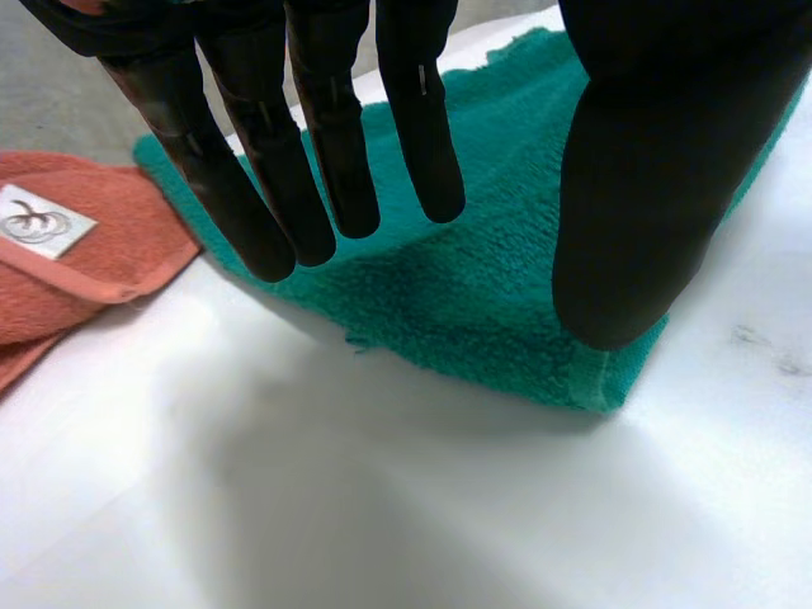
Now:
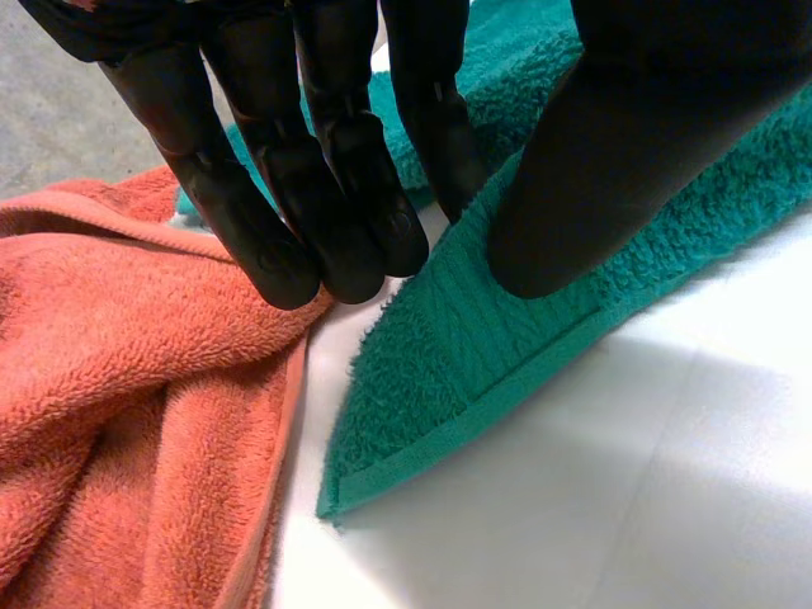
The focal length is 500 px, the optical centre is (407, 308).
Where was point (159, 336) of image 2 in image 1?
out of view
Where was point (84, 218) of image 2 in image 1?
out of view
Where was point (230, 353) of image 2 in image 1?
out of view
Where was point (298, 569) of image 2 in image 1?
out of view
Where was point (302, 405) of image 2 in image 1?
[12, 391]
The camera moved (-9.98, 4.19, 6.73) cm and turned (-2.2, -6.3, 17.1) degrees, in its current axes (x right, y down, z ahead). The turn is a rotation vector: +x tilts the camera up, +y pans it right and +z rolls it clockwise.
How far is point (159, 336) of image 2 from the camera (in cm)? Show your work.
Match in image 1: out of view, so can't triangulate
Depth by eye ≈ 17.1 cm
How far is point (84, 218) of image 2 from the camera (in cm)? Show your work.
Match in image 1: out of view, so can't triangulate
Depth by eye ≈ 20.0 cm
